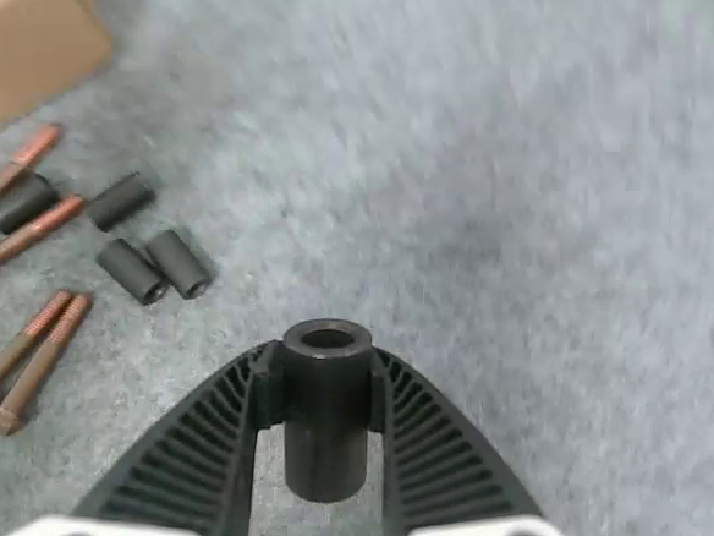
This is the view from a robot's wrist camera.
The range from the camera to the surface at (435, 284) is 287 mm.
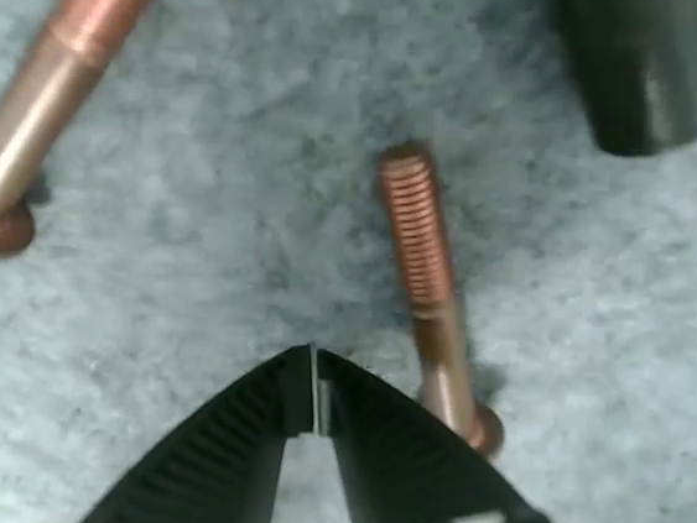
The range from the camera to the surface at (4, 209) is 94 mm.
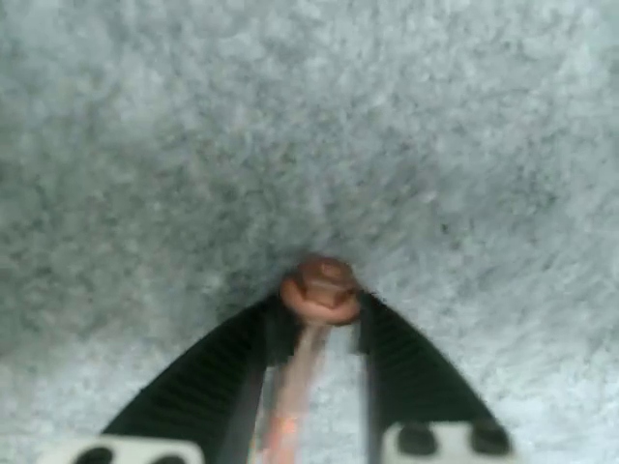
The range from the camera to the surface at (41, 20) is 79 mm.
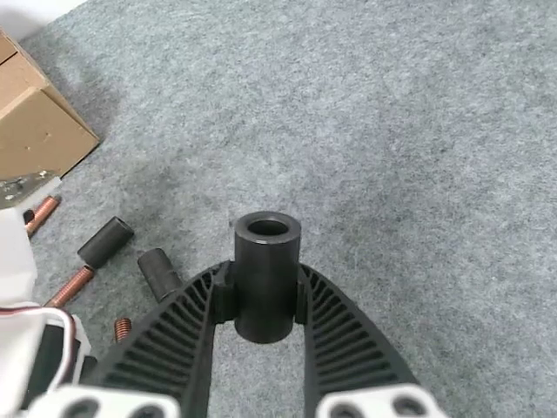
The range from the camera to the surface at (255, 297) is 119 mm.
